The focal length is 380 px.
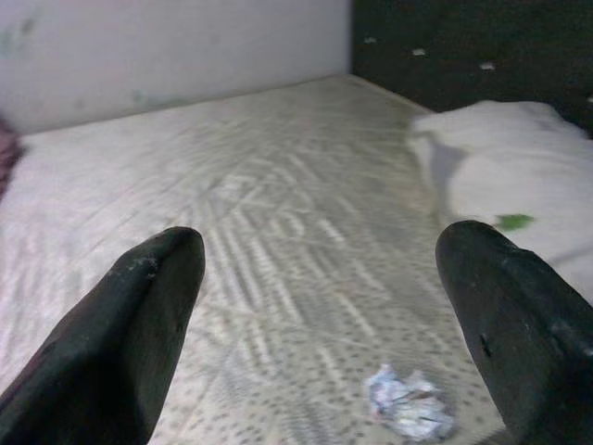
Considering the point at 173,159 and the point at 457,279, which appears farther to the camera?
the point at 173,159

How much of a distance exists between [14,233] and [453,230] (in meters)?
0.938

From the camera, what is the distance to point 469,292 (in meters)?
0.084

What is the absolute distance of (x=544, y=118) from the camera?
702 mm

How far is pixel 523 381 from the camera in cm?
6.7

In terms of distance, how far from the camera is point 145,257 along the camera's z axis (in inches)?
2.95

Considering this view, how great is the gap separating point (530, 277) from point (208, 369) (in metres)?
0.507

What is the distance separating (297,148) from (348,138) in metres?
0.149

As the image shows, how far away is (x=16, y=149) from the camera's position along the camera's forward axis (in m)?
1.066

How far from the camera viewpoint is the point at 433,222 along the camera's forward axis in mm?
734

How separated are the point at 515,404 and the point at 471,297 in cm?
2.2

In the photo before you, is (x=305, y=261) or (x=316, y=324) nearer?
(x=316, y=324)

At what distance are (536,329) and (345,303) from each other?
1.754 ft

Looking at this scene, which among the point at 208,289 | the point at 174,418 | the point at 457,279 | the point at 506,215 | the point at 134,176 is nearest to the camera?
the point at 457,279

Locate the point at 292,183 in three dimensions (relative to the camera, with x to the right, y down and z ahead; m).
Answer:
(-0.014, -0.093, 0.879)

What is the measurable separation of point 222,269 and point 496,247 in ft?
2.016

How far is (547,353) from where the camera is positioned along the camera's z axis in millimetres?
59

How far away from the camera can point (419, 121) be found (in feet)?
2.866

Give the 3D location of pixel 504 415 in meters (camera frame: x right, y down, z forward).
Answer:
(0.041, 0.038, 0.074)

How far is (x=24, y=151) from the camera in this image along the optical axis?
1.093 meters

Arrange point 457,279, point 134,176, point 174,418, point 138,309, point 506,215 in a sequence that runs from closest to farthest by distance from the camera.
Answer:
point 138,309
point 457,279
point 174,418
point 506,215
point 134,176

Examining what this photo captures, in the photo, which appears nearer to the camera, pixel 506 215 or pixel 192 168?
pixel 506 215

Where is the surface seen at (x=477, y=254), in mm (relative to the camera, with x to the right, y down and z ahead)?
(38, 7, 80)
